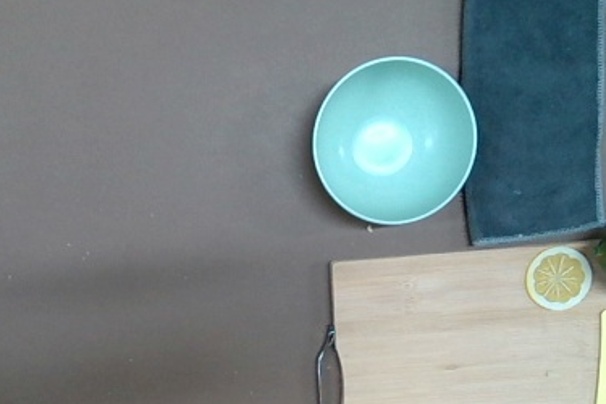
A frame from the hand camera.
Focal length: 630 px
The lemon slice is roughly 6.0cm across.
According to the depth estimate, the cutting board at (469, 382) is 58.6cm from the camera.
